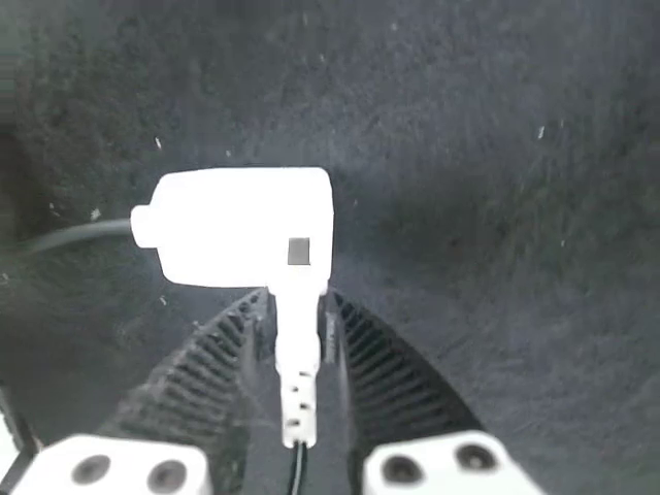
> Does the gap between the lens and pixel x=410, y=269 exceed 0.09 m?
yes
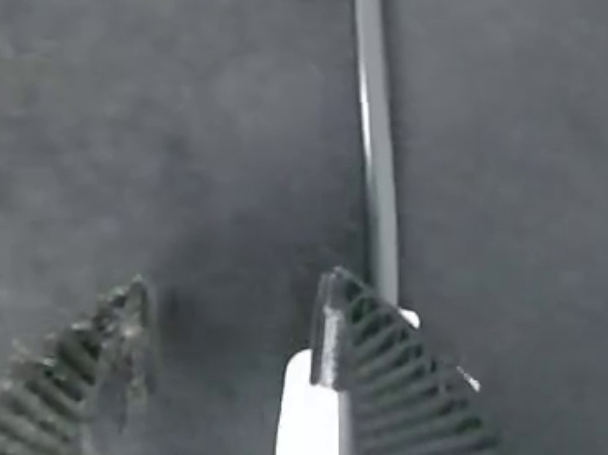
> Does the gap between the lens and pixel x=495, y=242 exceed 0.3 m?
no
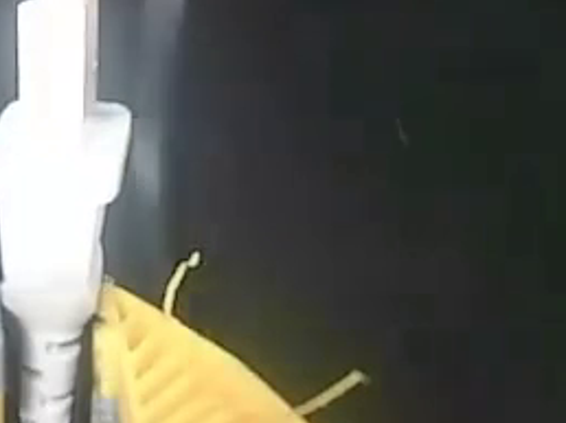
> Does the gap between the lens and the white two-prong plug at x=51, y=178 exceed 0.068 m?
yes
